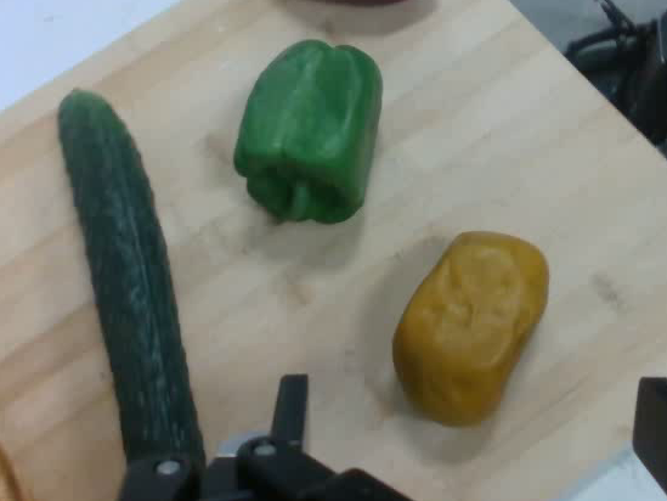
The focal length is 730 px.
What's the camera's distance to the long dark green cucumber?

The range from the camera to the long dark green cucumber is 14.3 inches.

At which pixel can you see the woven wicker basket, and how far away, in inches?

I can't see the woven wicker basket here.

Estimate the camera's range to the knobbly mustard-yellow potato.

The knobbly mustard-yellow potato is at a depth of 12.8 inches.

Give me the depth of the glossy green bell pepper @ <312, 129>.

The distance from the camera to the glossy green bell pepper @ <312, 129> is 13.8 inches.

